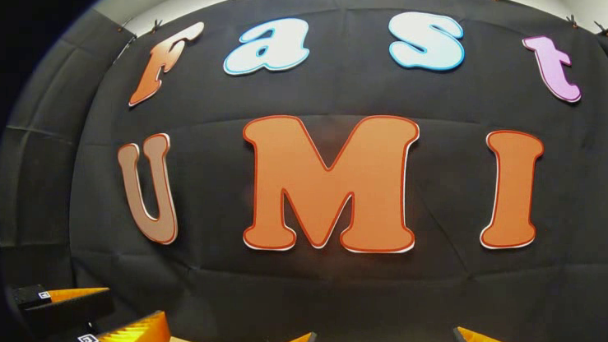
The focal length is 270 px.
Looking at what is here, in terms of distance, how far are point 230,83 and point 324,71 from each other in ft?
0.78

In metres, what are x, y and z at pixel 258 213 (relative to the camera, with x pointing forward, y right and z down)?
(0.559, -0.099, 0.098)

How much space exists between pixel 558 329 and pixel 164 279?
3.841 feet

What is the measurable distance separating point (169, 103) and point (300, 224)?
53.8cm

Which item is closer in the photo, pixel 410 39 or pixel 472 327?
pixel 472 327

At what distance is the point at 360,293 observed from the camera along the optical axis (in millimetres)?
508

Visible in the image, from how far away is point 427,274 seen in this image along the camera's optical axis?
1.570 ft

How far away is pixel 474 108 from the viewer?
1.674 ft

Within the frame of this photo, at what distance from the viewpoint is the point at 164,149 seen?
56.4 centimetres

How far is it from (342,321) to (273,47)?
80.8 centimetres

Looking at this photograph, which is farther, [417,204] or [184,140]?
[184,140]

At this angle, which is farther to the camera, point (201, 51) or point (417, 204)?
point (201, 51)

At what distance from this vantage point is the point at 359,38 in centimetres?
61.0

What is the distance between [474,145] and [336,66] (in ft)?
1.26

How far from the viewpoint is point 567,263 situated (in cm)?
39.5

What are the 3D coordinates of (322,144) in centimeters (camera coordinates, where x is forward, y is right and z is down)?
(54.9, 3.7, -6.3)

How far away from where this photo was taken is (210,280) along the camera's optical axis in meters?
0.59

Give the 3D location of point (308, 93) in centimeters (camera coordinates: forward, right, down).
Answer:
(59.1, 0.0, -20.2)

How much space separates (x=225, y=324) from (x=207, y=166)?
465 mm

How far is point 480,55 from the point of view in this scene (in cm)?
54.2

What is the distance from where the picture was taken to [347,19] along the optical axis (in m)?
0.64
